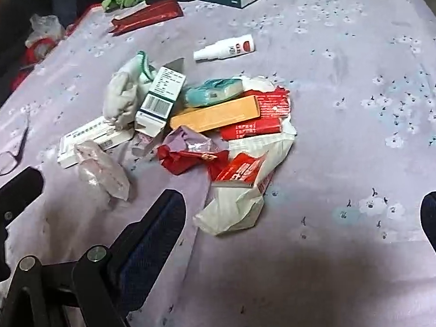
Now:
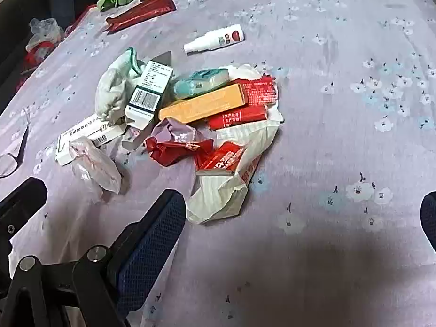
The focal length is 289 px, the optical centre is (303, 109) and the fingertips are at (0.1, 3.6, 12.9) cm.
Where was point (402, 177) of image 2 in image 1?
[413, 193]
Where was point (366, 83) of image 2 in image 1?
[376, 100]
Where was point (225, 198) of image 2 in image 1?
[242, 211]
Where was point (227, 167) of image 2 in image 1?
[244, 179]
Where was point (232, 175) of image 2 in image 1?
[250, 188]
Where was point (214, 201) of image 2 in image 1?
[230, 213]
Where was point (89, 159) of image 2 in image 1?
[98, 164]
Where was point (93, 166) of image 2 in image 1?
[101, 171]
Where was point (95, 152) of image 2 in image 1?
[104, 158]
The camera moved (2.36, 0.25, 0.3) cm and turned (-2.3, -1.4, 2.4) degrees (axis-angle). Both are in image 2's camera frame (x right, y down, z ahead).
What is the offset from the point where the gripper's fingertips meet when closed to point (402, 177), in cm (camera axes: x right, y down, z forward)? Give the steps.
Match in image 1: (413, 193)
Lens distortion: too large to triangulate
Estimated depth ≈ 26.9 cm
Right of the camera ≈ 9.8 cm
Down from the camera ≈ 6.8 cm
Offset = (right, down, depth) - fingertips = (9.8, 6.8, 26.9) - (0.1, 3.6, 12.9) = (9.7, 3.2, 14.0) cm
Between the fingers? no
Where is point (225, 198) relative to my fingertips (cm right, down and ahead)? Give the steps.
Match in image 1: (242, 211)
Lens distortion: small
Without the rotation = (242, 211) rotated by (2.3, 1.4, -2.4) degrees = (254, 200)
Disparity in x = 254 - 225 = 29 px
Pixels from centre = 254 - 303 = -49 px
Depth = (focal length × move right - pixels from centre × move ahead) / disparity = (289 × 2.36 - (-49) × 0.3) / 29 = (682.04 - (-14.7)) / 29 = 696.74 / 29 = 24.0 cm
Right of the camera ≈ -6.9 cm
Down from the camera ≈ 7.9 cm
Offset = (right, down, depth) - fingertips = (-6.9, 7.9, 24.0) - (0.1, 3.6, 12.9) = (-7.0, 4.3, 11.1) cm
Between the fingers? no
